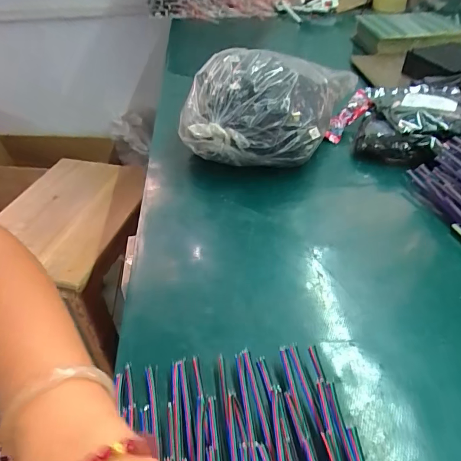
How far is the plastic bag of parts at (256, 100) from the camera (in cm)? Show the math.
Edges: (190, 89), (355, 89)
Actual span ≈ 22.2 cm
Span in pixels = 355 - 190 = 165 px
Focal length ≈ 400 px
Distance = focal length * actual span / span in pixels = 400 * 22.2 / 165 = 53.8 cm
